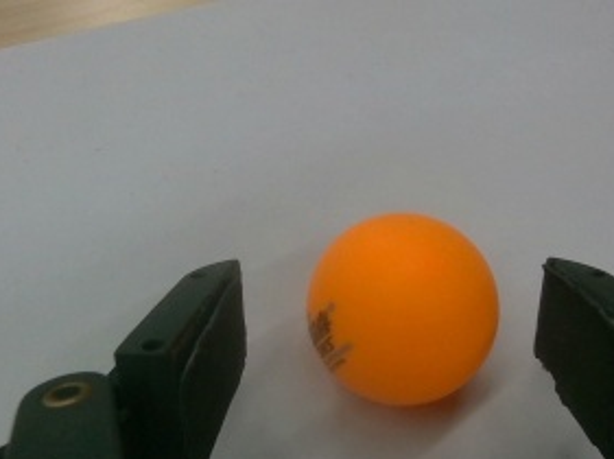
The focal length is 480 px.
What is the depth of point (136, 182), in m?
0.15
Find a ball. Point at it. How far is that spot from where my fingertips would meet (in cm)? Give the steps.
Where the fingertips would meet: pixel (385, 294), depth: about 11.4 cm
Ball: pixel (400, 296), depth: about 8.6 cm
Forward = object depth - fingertip depth = 8.6 - 11.4 = -2.8 cm
Right of the fingertips: about 0.0 cm
Down from the fingertips: about -0.1 cm
Straight-line distance = sqrt(forward^2 + right^2 + down^2) = sqrt((-2.8)^2 + 0.0^2 + (-0.1)^2) = 2.8 cm
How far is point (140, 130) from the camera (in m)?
0.16
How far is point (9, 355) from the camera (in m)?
0.11
